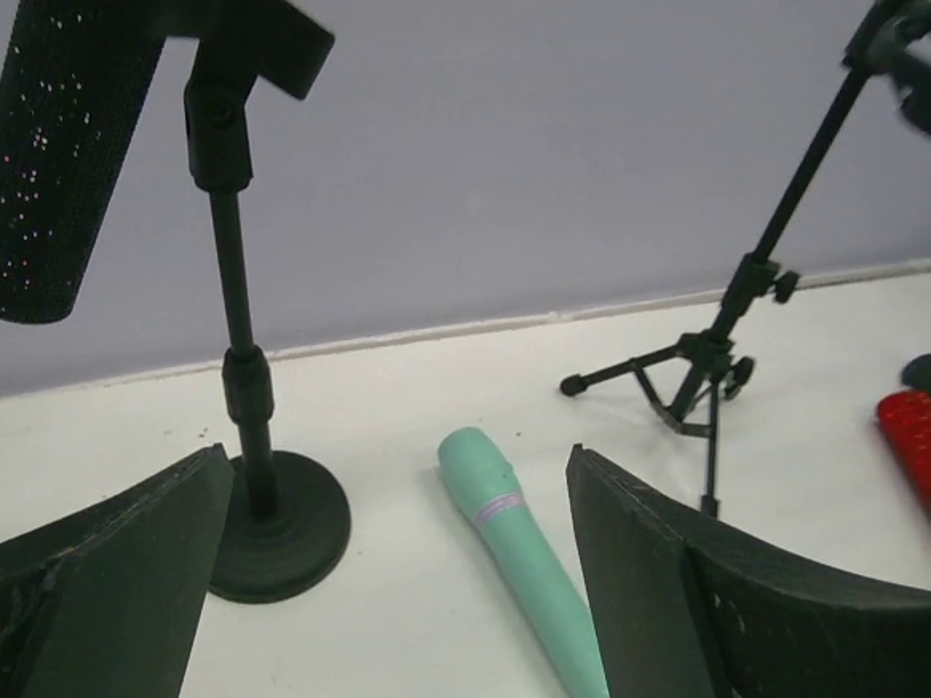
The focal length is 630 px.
[request] The black microphone at (80, 64) closer than 6 centimeters to the fingertips? True or false?
[reply] False
[request] The round-based stand at (272, 559) closer than 60 centimeters to the fingertips? True or false?
[reply] True
[request] The teal microphone at (478, 476) closer than 20 centimeters to the fingertips? True or false?
[reply] False
